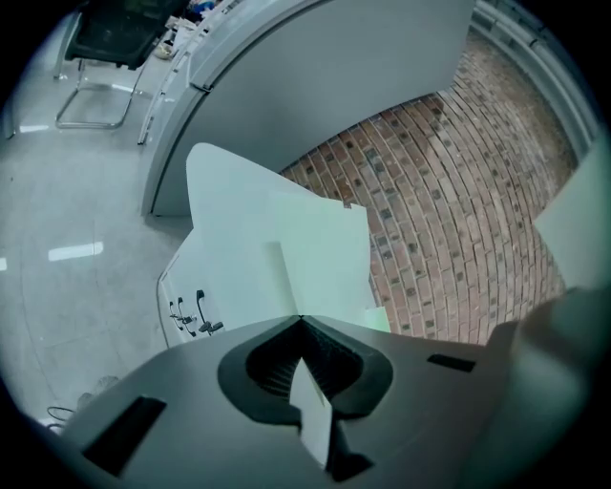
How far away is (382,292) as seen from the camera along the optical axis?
589 mm

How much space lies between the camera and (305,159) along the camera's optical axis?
2.214 ft

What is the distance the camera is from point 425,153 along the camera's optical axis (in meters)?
0.443

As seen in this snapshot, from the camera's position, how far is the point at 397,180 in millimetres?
517

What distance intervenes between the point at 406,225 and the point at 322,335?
0.623 metres

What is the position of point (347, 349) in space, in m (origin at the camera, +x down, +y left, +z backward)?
(0.053, -0.023, -0.061)

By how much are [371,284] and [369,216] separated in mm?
305

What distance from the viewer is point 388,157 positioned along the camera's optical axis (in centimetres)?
51.8

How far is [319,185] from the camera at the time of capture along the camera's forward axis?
2.173 feet

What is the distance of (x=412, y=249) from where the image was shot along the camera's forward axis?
0.519 meters

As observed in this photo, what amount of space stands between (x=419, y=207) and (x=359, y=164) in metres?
0.319

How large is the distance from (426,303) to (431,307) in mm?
34

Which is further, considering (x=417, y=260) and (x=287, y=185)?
(x=417, y=260)

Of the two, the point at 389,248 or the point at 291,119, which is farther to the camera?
the point at 389,248

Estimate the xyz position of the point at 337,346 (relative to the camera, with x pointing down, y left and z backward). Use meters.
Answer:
(0.056, -0.019, -0.068)

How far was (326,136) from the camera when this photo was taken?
53.5cm

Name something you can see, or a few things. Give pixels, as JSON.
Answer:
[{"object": "sheet", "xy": [320, 258]}]
